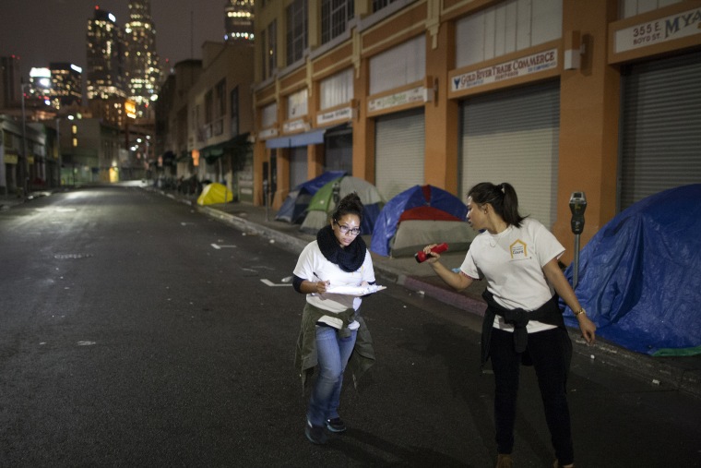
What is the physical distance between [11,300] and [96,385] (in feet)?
15.2

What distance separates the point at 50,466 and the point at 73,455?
0.17 metres

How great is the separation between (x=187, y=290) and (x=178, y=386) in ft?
15.9

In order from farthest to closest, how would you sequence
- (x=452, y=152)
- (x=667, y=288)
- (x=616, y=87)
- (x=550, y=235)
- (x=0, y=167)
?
(x=0, y=167)
(x=452, y=152)
(x=616, y=87)
(x=667, y=288)
(x=550, y=235)

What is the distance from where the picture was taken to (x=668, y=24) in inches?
383

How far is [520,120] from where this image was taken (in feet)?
45.5

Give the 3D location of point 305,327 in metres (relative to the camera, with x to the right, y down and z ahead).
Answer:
(-0.31, 0.64, 4.27)

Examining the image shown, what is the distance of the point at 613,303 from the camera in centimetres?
709

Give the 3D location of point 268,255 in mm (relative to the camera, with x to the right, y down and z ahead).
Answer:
(-2013, 523, 15328)

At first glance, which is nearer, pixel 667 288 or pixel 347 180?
pixel 667 288

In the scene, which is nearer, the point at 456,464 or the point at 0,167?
the point at 456,464

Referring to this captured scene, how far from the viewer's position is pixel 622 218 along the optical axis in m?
7.48

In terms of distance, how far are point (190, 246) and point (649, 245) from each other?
493 inches

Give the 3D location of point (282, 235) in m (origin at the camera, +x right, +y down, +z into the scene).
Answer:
(-2.07, 0.06, 18.98)

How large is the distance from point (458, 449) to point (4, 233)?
63.9 feet

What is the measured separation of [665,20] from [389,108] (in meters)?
10.2

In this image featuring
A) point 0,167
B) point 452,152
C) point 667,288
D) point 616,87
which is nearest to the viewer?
point 667,288

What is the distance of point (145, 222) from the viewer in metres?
24.4

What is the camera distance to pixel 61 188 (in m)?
68.3

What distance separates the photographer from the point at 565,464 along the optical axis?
3.75m

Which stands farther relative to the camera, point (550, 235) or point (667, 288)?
point (667, 288)

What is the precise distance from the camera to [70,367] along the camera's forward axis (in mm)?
6051

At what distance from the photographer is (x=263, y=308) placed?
8.91 metres
